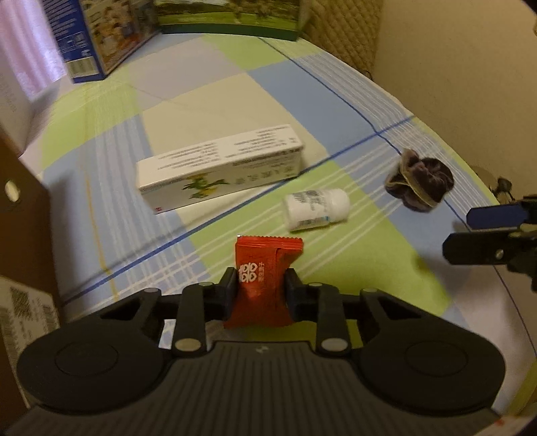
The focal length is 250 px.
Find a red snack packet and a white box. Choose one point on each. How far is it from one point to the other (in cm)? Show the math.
Red snack packet: at (261, 258), depth ≈ 14.9 cm
White box: at (202, 171), depth ≈ 16.9 cm
Gap in the image plane ≈ 6.9 cm
Depth gap = 16.9 - 14.9 = 2.0 cm
Total distance = √(gap in the image plane² + depth gap²) = √(6.9² + 2.0²) = 7.2 cm
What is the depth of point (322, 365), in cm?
5.1
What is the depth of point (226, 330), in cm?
15.1
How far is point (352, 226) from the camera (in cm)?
19.1
